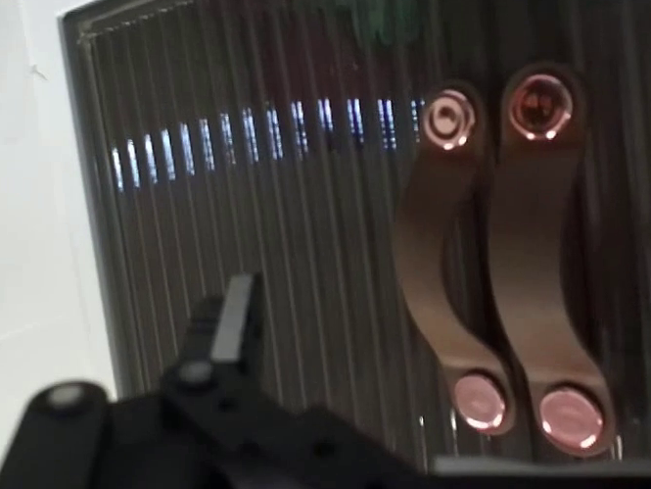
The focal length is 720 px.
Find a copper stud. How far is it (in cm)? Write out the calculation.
Location: (448, 112)
Endpoints: (430, 140), (469, 101)
Apparent span = √((469 - 430)² + (140 - 101)²) = 55 px
True span ≈ 1.4 cm
Distance from the camera = focal length · true span / apparent span = 720 · 1.4 / 55 = 18.3 cm
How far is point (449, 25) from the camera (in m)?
0.188
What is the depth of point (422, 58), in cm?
19.4
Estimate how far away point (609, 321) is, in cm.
17.7
